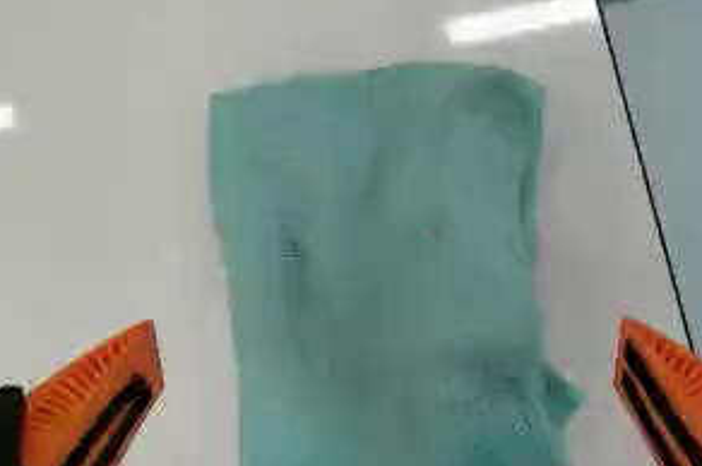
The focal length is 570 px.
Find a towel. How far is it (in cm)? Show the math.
Pixel: (383, 306)
Edge pixels: (231, 330), (539, 299)
Apparent span = √((539 - 231)² + (330 - 299)²) = 310 px
True span ≈ 15.5 cm
Distance = focal length · true span / apparent span = 570 · 15.5 / 310 = 28.5 cm
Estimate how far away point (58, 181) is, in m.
0.31
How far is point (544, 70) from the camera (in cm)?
31.4
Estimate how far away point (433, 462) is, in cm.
26.6
